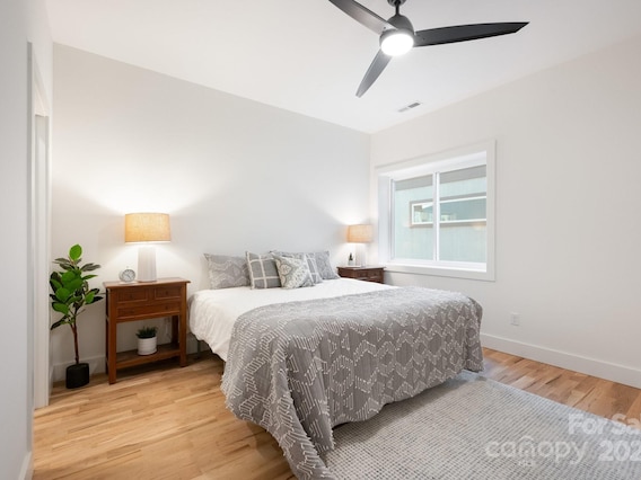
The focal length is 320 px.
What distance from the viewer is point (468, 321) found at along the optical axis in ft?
8.13

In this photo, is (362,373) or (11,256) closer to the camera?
(11,256)

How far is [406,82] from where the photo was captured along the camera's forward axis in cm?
321

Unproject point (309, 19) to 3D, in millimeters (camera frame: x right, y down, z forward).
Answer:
(-77, -1603, 2318)

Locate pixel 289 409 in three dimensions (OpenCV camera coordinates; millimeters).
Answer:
(-148, 812, 1525)

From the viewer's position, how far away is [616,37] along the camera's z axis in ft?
8.20

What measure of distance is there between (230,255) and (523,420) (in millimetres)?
2871

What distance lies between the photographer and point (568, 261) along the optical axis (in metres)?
2.83

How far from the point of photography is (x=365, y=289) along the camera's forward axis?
3.03 meters

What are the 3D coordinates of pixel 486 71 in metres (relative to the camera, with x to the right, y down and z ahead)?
(1.58, -1.60, 3.00)

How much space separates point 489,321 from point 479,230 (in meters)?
1.03

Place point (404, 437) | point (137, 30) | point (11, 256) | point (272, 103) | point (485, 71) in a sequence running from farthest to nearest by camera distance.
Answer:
point (272, 103)
point (485, 71)
point (137, 30)
point (404, 437)
point (11, 256)

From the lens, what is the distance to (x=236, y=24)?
2.37 m

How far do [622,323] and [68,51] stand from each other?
5079 mm

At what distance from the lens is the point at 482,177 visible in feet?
12.1

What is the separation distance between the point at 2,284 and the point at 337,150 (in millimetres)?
3847

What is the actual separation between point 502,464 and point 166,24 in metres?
3.53

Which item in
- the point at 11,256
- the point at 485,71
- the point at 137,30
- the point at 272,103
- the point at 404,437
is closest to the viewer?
the point at 11,256

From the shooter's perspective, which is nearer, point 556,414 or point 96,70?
point 556,414

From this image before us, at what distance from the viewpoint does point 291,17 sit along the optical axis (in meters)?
2.30

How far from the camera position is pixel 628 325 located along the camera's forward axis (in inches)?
99.0

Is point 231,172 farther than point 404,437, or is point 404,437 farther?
point 231,172

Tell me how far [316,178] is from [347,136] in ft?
2.82
